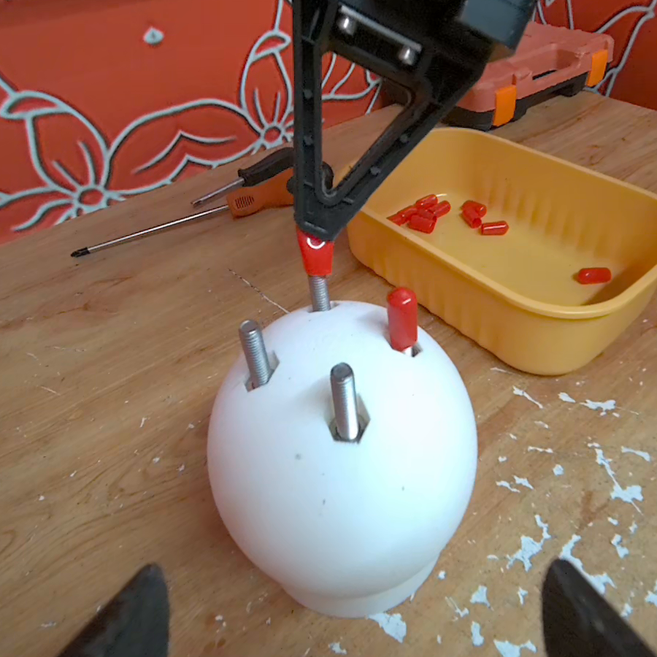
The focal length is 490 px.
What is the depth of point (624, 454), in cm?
27.9
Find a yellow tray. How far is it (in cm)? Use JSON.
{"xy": [626, 308], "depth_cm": 29.7}
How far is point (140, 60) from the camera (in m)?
0.518
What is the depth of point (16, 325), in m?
0.392
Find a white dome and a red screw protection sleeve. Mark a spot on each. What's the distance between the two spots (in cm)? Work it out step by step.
White dome: at (342, 461), depth ≈ 17.4 cm
Red screw protection sleeve: at (401, 317), depth ≈ 19.3 cm
Offset across the image ≈ 5.3 cm
Depth offset = 19.3 - 17.4 = 1.9 cm
Distance = √(offset across the image² + depth offset²) = √(5.3² + 1.9²) = 5.6 cm
